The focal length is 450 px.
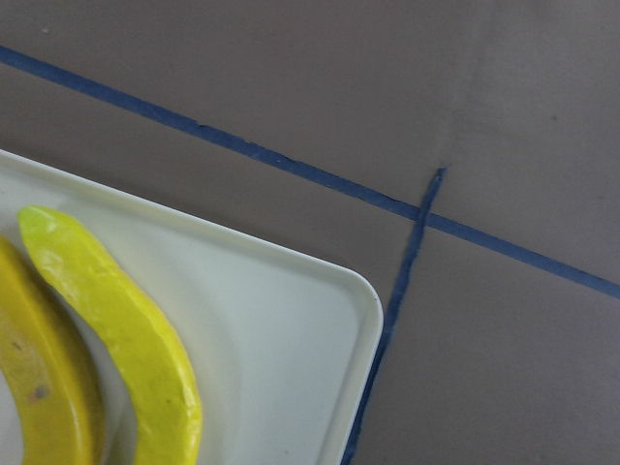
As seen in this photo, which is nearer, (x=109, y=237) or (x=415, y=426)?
(x=109, y=237)

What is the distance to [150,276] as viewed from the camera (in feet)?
0.92

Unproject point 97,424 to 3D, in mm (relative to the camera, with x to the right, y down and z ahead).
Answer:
(-121, 108, 256)

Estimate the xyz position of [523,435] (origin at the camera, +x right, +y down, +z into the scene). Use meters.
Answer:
(0.153, 0.144, 0.323)

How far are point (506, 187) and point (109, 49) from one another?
0.952ft

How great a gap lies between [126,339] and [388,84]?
9.48 inches

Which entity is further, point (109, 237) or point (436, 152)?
point (436, 152)

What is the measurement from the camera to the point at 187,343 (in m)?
0.28

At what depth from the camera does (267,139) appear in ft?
0.99

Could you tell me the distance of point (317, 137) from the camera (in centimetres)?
31.0

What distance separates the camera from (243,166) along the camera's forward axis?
0.30 meters

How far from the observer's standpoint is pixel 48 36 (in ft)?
0.92

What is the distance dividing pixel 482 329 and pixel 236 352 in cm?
17.4

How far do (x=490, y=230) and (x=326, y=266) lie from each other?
129 millimetres

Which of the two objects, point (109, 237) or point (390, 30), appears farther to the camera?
point (390, 30)

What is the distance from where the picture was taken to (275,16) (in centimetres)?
31.1

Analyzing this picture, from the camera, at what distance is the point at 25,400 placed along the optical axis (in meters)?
0.24

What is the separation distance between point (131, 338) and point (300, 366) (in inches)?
4.18

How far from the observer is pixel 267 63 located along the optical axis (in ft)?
1.01

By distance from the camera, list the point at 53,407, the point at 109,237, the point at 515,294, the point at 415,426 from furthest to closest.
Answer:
1. the point at 515,294
2. the point at 415,426
3. the point at 109,237
4. the point at 53,407

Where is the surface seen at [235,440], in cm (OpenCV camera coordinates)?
(-4.7, 12.8, 28.2)

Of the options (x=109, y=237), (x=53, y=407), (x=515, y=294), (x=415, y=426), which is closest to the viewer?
(x=53, y=407)

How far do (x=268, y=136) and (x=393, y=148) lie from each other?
3.50 inches
